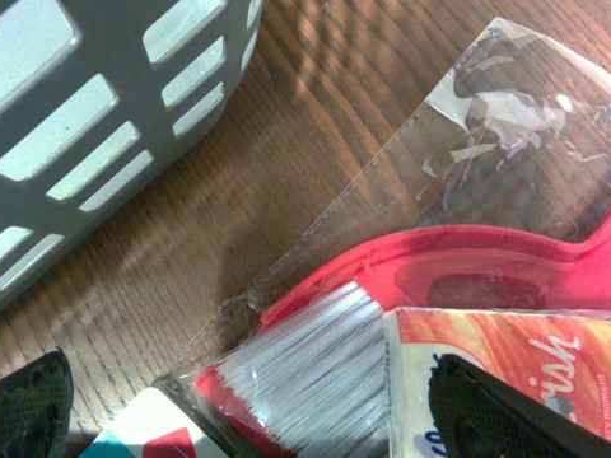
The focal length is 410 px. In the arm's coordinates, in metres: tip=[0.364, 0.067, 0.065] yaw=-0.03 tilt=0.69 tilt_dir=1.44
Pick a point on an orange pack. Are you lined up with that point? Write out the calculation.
Orange pack: pixel (514, 369)
Going straight down, the gripper lands at: (235, 355)
Error right in the image ≈ 0.080 m
Error up in the image ≈ -0.001 m
Image right, in the arm's axes = (cos(yaw), sin(yaw)) = (cos(-0.03), sin(-0.03)) = (1.000, -0.030)
Image up, in the arm's axes = (-sin(yaw), cos(yaw)) = (0.030, 1.000)
Move = error right · image right + error up · image up = 0.080 · (1.000, -0.030) + (-0.001) · (0.030, 1.000) = (0.080, -0.003) m
Target = tip + move = (0.364, 0.067) + (0.080, -0.003) = (0.444, 0.064) m
Length of the move = √(0.080² + (-0.003)²) = 0.080 m
Lined up (within 0.02 m)? 0.080 ≥ 0.02, so no
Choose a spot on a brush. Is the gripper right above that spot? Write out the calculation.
Brush: pixel (312, 363)
Going straight down, the gripper lands at: (235, 355)
Error right in the image ≈ 0.029 m
Error up in the image ≈ -0.002 m
Image right, in the arm's axes = (cos(yaw), sin(yaw)) = (cos(-0.03), sin(-0.03)) = (1.000, -0.030)
Image up, in the arm's axes = (-sin(yaw), cos(yaw)) = (0.030, 1.000)
Move = error right · image right + error up · image up = 0.029 · (1.000, -0.030) + (-0.002) · (0.030, 1.000) = (0.029, -0.003) m
Target = tip + move = (0.364, 0.067) + (0.029, -0.003) = (0.393, 0.064) m
Length of the move = √(0.029² + (-0.003)²) = 0.029 m
Lined up (within 0.02 m)? 0.029 ≥ 0.02, so no
